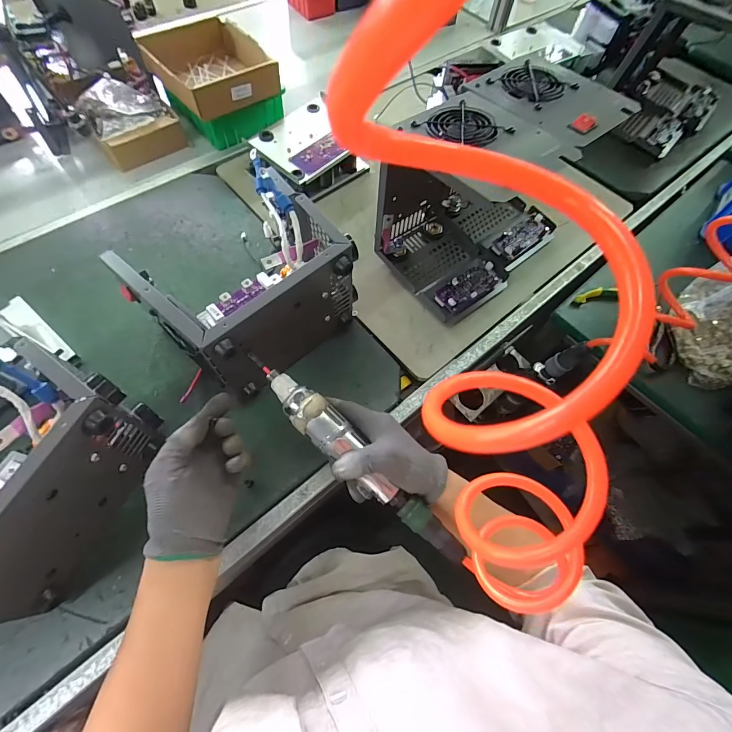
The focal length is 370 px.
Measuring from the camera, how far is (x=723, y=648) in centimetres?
75.3

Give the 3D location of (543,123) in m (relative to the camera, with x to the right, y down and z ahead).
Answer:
(0.217, -0.296, 0.452)

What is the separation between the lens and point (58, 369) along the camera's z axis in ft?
1.151

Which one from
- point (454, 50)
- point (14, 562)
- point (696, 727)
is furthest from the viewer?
point (454, 50)

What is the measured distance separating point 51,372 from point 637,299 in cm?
44.6

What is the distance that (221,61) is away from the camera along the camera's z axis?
0.744 m

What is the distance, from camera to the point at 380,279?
0.622m

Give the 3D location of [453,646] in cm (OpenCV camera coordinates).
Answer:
(7.1, 22.8, 30.1)

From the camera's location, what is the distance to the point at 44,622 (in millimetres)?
384

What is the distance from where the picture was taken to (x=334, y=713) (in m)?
0.278

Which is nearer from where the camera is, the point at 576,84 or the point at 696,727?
the point at 696,727

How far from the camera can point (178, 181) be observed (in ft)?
2.287

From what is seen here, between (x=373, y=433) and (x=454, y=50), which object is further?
(x=454, y=50)

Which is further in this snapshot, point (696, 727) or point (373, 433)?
point (373, 433)

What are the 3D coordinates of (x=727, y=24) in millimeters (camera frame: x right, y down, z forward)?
(604, -571, 618)

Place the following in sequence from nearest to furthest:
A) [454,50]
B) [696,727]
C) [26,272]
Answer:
[696,727] < [26,272] < [454,50]

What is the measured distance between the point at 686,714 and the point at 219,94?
915 millimetres

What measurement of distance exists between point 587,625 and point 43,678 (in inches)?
20.27

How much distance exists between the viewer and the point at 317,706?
295 mm

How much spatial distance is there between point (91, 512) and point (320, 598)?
0.293 metres

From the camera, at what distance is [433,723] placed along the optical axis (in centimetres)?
24.2

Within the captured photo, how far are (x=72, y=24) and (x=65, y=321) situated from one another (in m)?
0.680

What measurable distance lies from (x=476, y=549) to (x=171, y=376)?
466 mm
